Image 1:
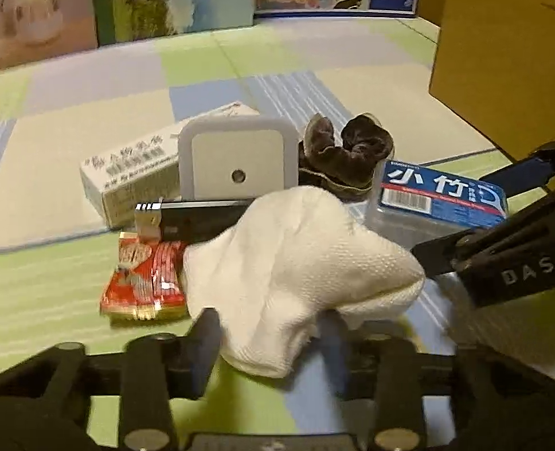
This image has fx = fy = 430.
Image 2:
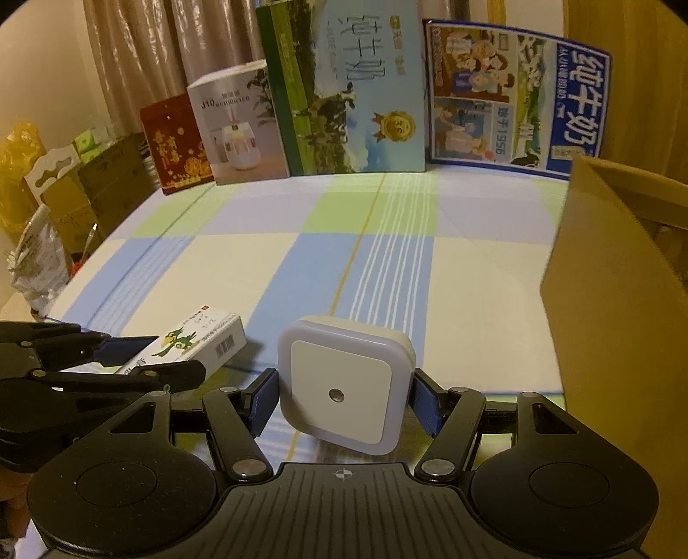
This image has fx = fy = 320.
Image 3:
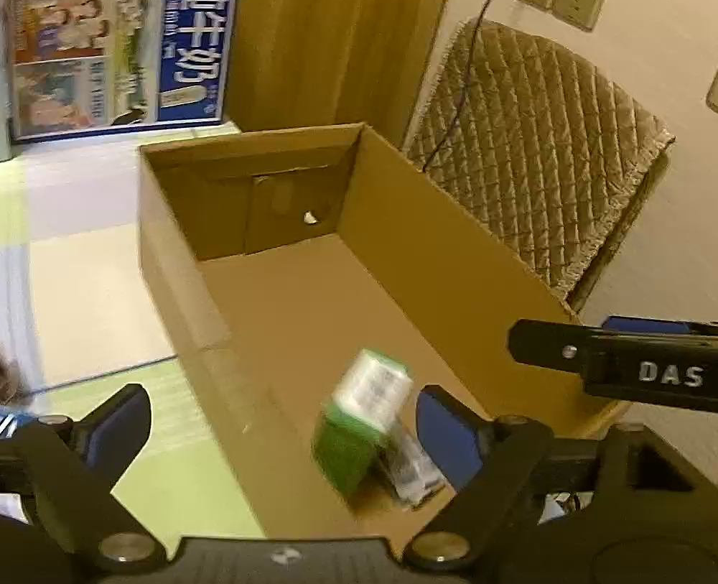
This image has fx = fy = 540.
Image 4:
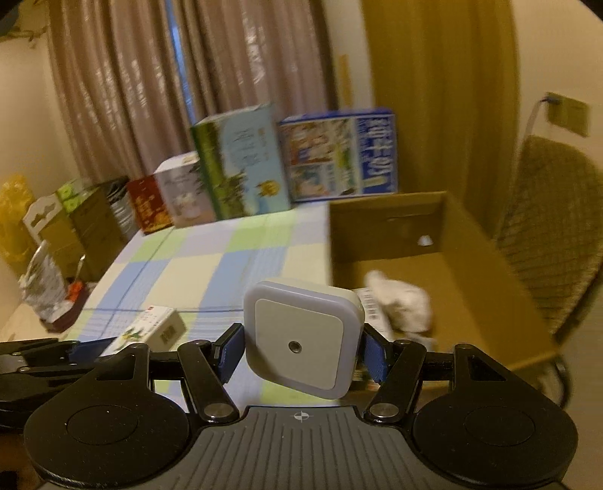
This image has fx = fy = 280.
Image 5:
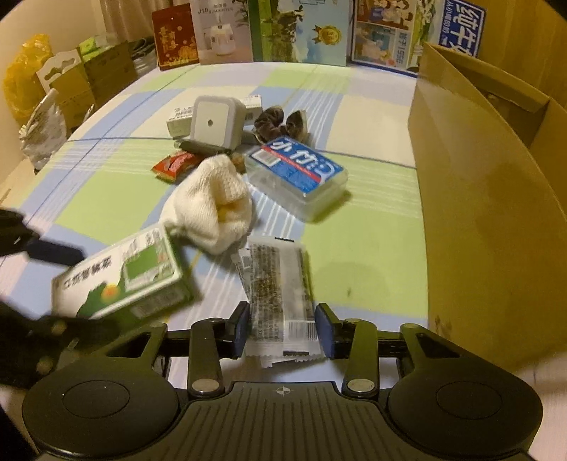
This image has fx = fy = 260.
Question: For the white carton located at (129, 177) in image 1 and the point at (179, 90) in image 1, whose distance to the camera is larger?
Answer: Comparing the white carton located at (129, 177) in image 1 with the point at (179, 90) in image 1, the object at greater depth is the point at (179, 90) in image 1.

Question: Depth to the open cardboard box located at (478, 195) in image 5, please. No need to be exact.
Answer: The range from the camera to the open cardboard box located at (478, 195) in image 5 is 4 inches.

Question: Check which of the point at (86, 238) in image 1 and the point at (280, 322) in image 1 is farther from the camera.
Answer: Seen from the camera, of the point at (86, 238) in image 1 and the point at (280, 322) in image 1 the further one is the point at (86, 238) in image 1.

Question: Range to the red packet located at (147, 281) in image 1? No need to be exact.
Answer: From where the picture was taken, the red packet located at (147, 281) in image 1 is about 8 inches away.

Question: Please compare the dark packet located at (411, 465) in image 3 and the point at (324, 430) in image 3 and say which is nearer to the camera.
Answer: Between the dark packet located at (411, 465) in image 3 and the point at (324, 430) in image 3, the one more in the foreground is the point at (324, 430) in image 3.

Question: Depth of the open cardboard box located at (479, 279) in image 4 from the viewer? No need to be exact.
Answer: The depth of the open cardboard box located at (479, 279) in image 4 is 13 inches.

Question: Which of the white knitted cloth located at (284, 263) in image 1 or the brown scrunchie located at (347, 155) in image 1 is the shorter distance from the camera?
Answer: Checking the white knitted cloth located at (284, 263) in image 1 against the brown scrunchie located at (347, 155) in image 1, the one with less depth is the white knitted cloth.

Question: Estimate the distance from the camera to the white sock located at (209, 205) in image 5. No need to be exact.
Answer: The white sock located at (209, 205) in image 5 lies at roughly 6 inches from the camera.

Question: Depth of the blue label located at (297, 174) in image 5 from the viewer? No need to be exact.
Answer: Judging by eye, the blue label located at (297, 174) in image 5 is 8 inches from the camera.

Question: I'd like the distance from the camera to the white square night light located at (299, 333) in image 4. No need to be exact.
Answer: Along the camera's viewing axis, the white square night light located at (299, 333) in image 4 is 5 inches out.

